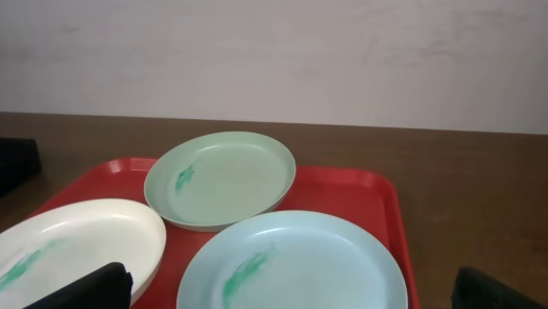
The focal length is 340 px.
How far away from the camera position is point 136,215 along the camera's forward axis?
37.9 centimetres

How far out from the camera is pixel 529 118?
1.788ft

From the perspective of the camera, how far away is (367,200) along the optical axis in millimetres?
410

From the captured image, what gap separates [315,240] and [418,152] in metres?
0.268

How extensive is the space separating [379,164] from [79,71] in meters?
0.608

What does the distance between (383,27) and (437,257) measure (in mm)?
366

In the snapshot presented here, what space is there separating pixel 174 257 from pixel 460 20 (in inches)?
20.35

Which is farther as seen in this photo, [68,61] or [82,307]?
[68,61]

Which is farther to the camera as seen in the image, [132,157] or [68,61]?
[68,61]

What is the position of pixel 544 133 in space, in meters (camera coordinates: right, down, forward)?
(0.460, -0.037, 0.551)

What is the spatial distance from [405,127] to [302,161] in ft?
0.730

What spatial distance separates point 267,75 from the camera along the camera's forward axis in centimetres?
61.1

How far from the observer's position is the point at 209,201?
41.6 centimetres

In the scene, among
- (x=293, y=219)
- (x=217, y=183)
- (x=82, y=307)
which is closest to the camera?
(x=82, y=307)

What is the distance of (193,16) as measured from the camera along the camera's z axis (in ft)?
1.934

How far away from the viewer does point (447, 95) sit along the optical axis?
55.7 centimetres

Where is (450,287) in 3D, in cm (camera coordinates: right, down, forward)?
(15.7, 11.9, 29.2)

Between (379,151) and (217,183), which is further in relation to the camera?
(379,151)

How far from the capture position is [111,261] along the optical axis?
0.339 meters

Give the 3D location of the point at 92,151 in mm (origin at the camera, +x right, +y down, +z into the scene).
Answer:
(-301, -4, 574)

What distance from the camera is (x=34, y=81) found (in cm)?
73.1

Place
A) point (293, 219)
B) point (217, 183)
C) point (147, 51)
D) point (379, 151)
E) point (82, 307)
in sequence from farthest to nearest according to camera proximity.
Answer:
1. point (147, 51)
2. point (379, 151)
3. point (217, 183)
4. point (293, 219)
5. point (82, 307)

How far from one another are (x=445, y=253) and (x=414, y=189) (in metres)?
0.114
